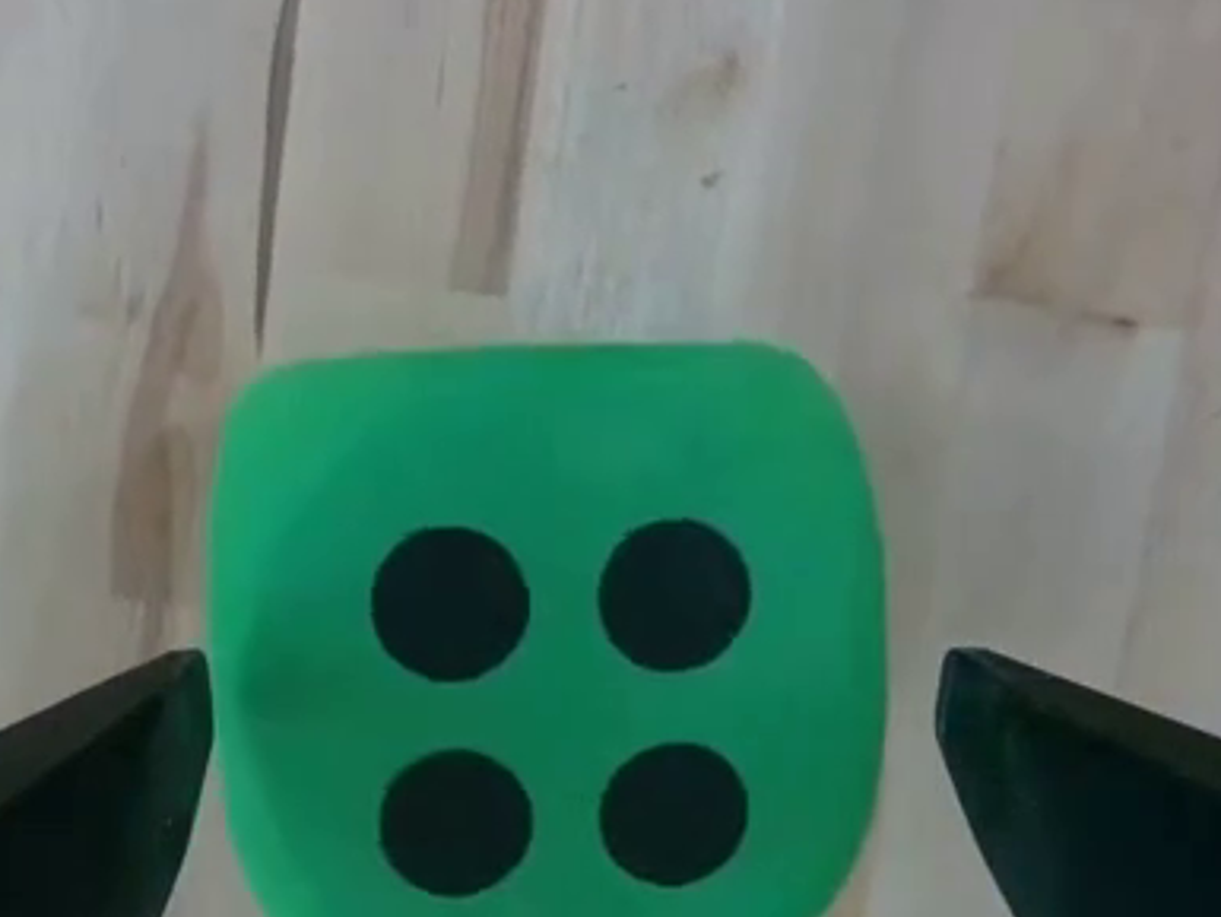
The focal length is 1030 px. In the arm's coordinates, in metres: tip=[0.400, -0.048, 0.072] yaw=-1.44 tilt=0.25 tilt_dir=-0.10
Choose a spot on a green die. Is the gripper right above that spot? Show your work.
Green die: at (537, 699)
Spot straight below the gripper: (583, 685)
Offset right in the image ≈ -0.005 m
Offset up in the image ≈ 0.000 m
Image right, in the arm's axes = (cos(yaw), sin(yaw)) = (cos(-1.44), sin(-1.44)) = (0.130, -0.991)
Image up, in the arm's axes = (-sin(yaw), cos(yaw)) = (0.991, 0.130)
Move = offset right × image right + offset up × image up = -0.005 × (0.130, -0.991) + 0.000 × (0.991, 0.130) = (-0.001, 0.005) m
Goal = tip + move = (0.400, -0.048) + (-0.001, 0.005) = (0.399, -0.043) m
Length of the move = √((-0.001)² + 0.005²) = 0.005 m
Lined up (within 0.02 m)? 0.005 < 0.02, so yes
